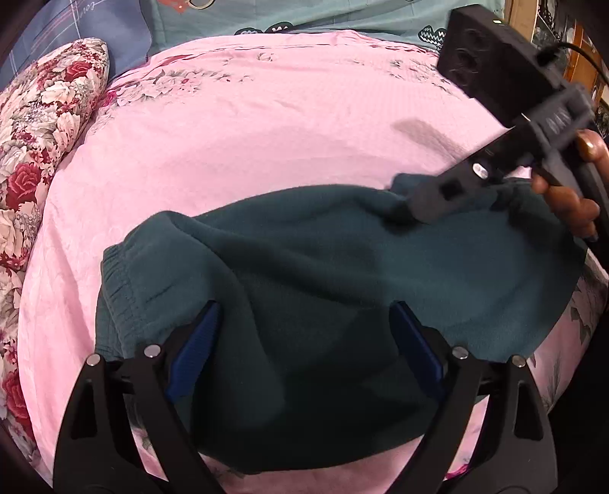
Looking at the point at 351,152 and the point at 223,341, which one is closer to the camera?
the point at 223,341

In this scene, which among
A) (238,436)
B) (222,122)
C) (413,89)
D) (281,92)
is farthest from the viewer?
(413,89)

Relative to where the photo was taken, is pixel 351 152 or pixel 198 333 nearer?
pixel 198 333

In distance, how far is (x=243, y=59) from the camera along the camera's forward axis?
12.88 inches

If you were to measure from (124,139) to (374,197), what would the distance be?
11.57 inches

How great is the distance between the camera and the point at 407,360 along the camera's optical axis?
85mm

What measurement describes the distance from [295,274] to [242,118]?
0.19 m

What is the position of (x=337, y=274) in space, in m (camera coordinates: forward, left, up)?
(0.120, -0.017, -0.017)

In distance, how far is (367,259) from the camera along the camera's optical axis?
0.415 ft

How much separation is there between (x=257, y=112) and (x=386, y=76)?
0.833ft

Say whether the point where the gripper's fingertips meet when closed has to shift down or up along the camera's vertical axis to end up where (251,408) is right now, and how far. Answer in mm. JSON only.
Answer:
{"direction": "down", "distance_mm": 41}

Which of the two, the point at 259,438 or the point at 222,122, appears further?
the point at 222,122

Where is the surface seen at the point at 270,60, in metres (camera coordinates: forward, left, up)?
(0.321, 0.061, 0.321)

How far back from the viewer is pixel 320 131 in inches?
8.16

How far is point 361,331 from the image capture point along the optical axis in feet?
0.35

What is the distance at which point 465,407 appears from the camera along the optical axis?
1.57 inches

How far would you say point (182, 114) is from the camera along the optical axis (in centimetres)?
22.7

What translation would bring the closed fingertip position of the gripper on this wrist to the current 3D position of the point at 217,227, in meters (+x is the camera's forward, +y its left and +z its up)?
(0.004, 0.052, 0.043)

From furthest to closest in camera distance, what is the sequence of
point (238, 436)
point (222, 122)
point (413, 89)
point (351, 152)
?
point (413, 89) > point (222, 122) > point (351, 152) > point (238, 436)

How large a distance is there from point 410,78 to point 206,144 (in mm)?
388

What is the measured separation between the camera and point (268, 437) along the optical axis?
0.08m

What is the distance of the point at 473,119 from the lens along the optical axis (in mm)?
270

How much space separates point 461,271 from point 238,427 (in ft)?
0.51

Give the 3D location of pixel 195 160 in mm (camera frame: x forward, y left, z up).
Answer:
(183, 97, 71)

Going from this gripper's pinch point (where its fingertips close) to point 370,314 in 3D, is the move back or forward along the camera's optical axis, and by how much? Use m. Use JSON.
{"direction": "back", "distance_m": 0.019}

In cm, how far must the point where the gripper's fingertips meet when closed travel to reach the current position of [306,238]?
3.7

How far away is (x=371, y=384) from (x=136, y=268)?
14.1 centimetres
